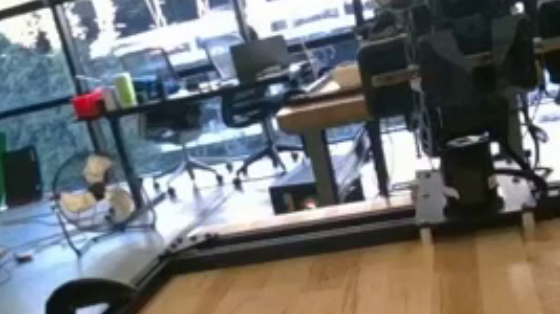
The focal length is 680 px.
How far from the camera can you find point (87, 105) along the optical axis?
4609 millimetres

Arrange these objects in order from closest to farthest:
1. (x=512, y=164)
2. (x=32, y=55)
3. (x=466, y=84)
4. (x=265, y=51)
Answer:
1. (x=466, y=84)
2. (x=512, y=164)
3. (x=265, y=51)
4. (x=32, y=55)

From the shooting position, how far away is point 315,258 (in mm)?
773

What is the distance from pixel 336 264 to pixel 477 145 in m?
0.199

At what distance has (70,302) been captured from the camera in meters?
0.734

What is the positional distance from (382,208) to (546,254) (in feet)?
0.812

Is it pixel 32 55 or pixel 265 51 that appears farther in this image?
pixel 32 55

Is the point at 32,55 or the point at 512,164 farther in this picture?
the point at 32,55

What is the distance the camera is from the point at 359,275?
2.261 ft

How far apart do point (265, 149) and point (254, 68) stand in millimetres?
509

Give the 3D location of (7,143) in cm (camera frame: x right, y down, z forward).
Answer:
(-197.3, -8.4, 505.5)

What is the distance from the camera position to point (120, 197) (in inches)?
178.78

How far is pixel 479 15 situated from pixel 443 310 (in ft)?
0.817

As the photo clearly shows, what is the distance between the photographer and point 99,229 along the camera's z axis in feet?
14.923

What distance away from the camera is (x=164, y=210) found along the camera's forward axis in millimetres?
4543

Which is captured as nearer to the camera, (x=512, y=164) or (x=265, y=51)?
(x=512, y=164)

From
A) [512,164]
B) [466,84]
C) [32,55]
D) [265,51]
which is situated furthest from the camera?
[32,55]

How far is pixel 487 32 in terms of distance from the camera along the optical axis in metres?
0.572

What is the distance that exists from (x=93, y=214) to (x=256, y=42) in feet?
5.221

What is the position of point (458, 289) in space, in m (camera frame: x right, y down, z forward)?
(0.161, 0.120, 0.597)

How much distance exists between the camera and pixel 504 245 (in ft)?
2.207

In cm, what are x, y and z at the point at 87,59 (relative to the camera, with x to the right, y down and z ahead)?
(-132.5, -65.6, 486.4)

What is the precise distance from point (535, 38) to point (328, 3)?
3.973 m
